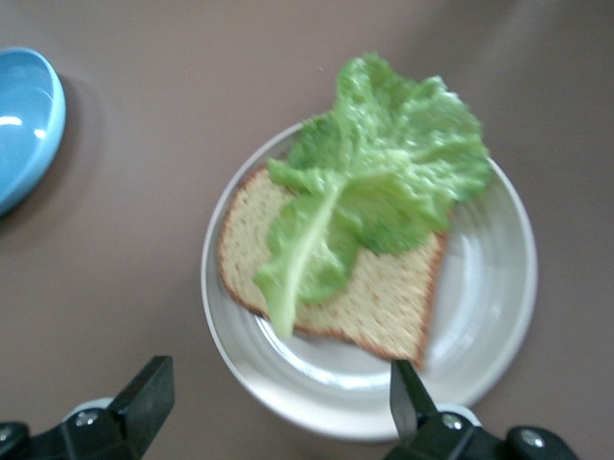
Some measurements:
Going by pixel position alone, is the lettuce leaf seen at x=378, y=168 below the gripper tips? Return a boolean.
False
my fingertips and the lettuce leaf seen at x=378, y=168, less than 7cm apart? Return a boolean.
False
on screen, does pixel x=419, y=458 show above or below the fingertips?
Below
